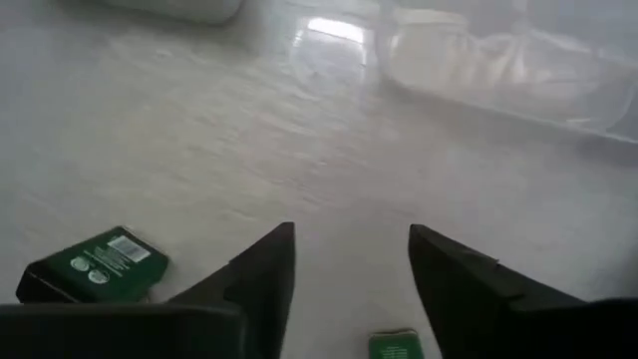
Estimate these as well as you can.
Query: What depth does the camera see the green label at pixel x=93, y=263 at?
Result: 24.0 cm
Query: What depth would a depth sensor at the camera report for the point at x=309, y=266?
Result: 28.0 cm
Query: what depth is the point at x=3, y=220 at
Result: 31.0 cm
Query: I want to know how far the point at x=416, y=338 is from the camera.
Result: 26.2 cm
